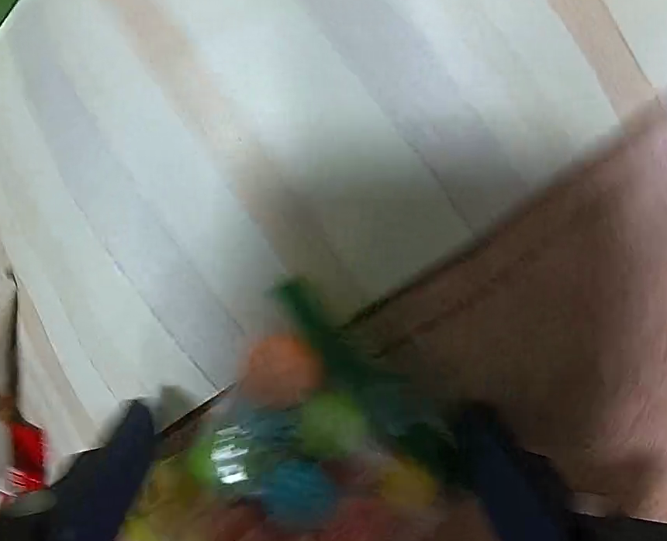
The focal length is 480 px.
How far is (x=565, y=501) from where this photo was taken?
68 mm

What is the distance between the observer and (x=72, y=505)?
67mm

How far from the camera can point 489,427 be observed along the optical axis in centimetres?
8.7

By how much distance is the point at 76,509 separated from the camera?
0.067 meters

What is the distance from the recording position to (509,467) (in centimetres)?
7.8

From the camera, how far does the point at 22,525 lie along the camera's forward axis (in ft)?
0.202

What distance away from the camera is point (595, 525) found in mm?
63

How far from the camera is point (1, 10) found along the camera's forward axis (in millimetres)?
106
